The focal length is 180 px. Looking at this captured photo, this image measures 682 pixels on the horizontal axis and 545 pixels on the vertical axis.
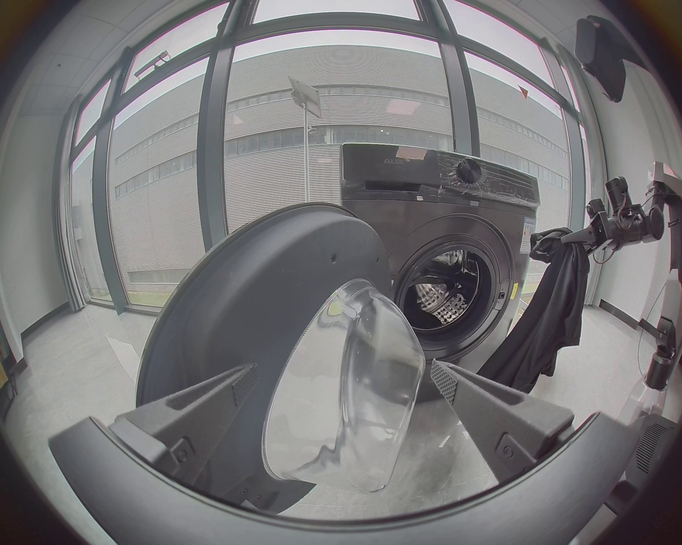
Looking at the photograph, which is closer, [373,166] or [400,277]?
[373,166]

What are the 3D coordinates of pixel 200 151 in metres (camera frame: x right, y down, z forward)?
(-0.772, -0.667, 0.751)

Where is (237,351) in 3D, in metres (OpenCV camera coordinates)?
(-0.058, 0.045, 0.091)

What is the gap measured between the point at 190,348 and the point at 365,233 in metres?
0.206

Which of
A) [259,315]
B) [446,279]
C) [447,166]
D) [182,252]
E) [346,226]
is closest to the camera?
[259,315]

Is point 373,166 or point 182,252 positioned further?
point 182,252

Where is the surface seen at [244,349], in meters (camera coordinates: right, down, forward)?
(-0.056, 0.045, 0.095)

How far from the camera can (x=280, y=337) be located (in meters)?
0.122

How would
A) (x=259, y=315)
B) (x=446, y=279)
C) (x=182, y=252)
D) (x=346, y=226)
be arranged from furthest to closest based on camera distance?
1. (x=182, y=252)
2. (x=446, y=279)
3. (x=346, y=226)
4. (x=259, y=315)

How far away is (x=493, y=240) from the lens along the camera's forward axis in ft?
1.332

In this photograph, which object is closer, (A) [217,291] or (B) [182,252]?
(A) [217,291]

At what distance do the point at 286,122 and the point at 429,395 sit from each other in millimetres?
1508

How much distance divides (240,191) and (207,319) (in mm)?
1161

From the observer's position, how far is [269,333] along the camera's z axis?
0.112 meters

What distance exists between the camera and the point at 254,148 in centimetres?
90.4

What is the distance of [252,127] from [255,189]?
0.398m

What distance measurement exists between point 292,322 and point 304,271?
0.130 feet

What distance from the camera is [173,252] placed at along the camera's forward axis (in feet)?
3.293

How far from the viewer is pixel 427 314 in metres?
0.718

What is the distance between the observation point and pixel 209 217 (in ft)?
2.877

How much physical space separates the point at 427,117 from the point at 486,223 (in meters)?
0.929

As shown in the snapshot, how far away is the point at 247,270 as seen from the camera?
0.098m

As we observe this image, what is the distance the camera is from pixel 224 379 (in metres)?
0.069
